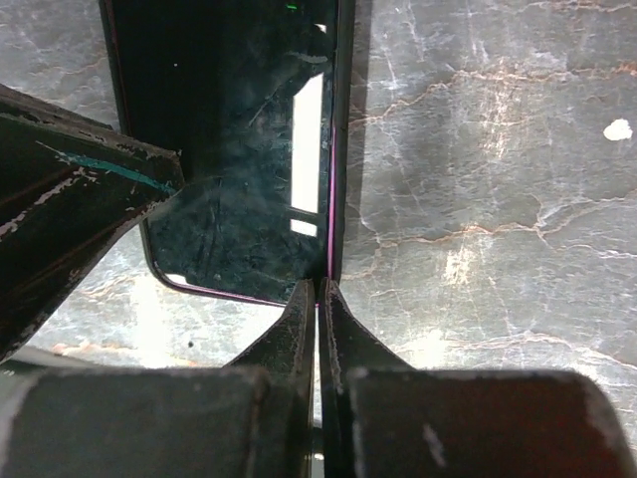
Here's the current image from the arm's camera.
**Question:** Depth estimate for the phone, please. Give it in m. A rough figure will do. Answer in JSON.
**Answer:** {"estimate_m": 0.13}

**Question:** Is the gripper more to the left than the phone is? Answer in JSON.
**Answer:** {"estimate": false}

